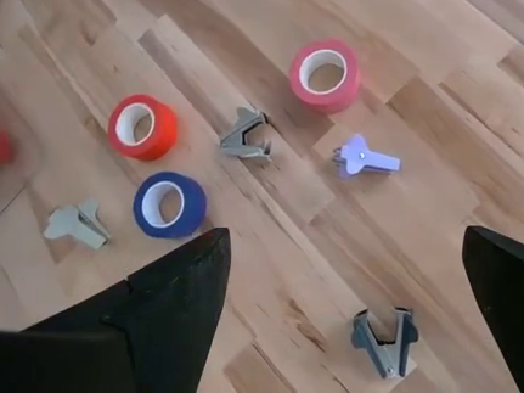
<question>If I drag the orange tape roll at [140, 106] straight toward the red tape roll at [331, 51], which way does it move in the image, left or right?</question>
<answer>Right</answer>
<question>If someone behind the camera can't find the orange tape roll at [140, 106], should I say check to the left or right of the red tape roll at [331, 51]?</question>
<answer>Left</answer>
